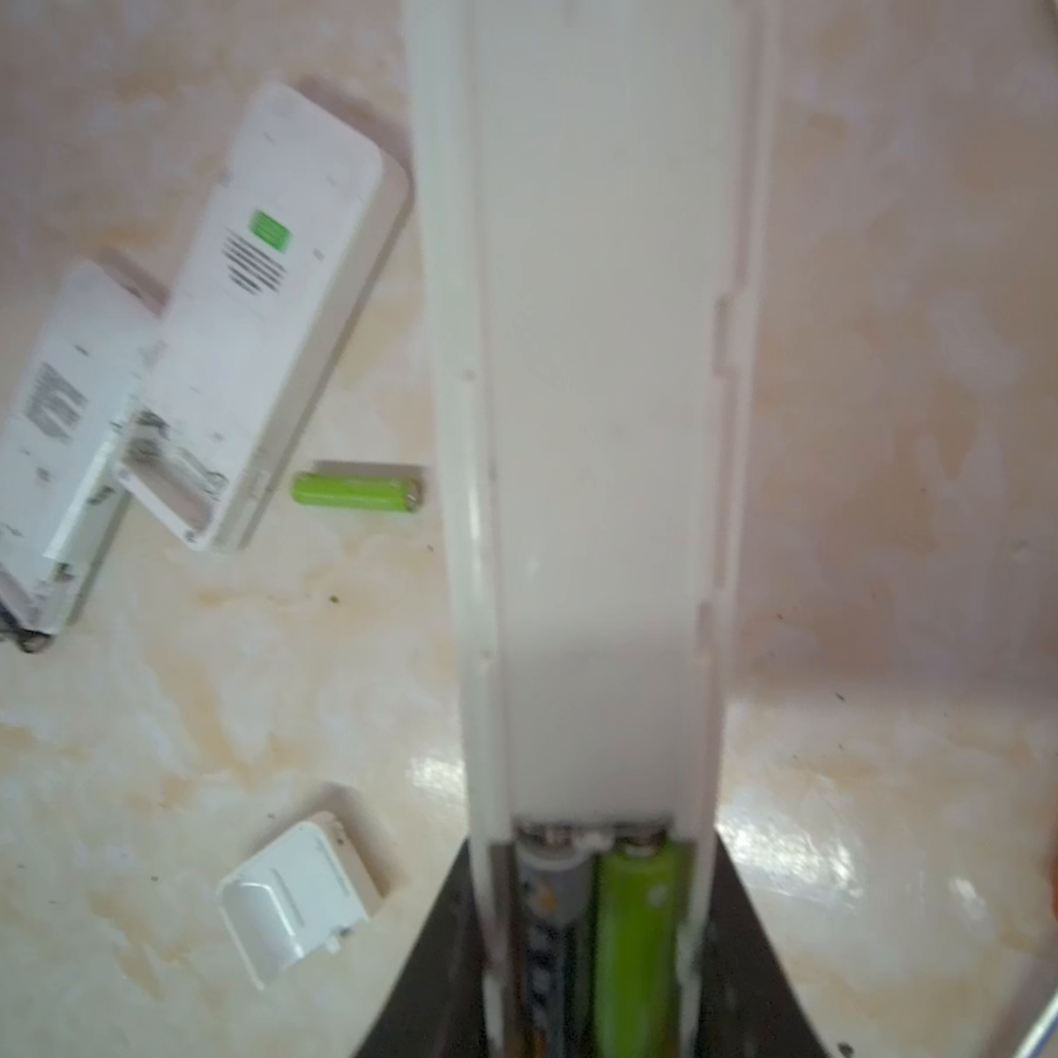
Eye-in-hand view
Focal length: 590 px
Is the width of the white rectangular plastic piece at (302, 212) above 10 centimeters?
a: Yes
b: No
b

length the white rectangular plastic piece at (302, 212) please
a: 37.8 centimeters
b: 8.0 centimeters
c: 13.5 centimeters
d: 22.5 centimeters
c

